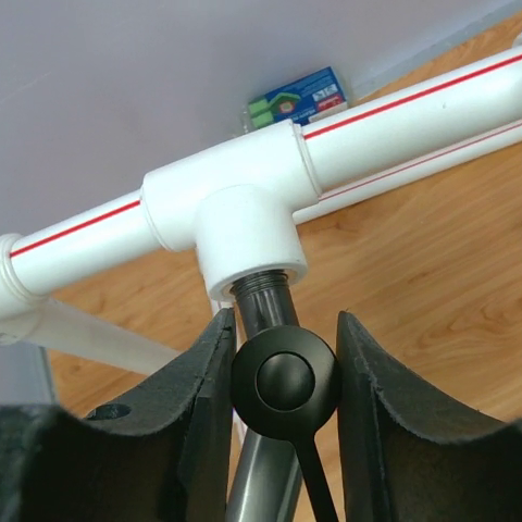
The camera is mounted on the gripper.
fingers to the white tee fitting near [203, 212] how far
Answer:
2.0 inches
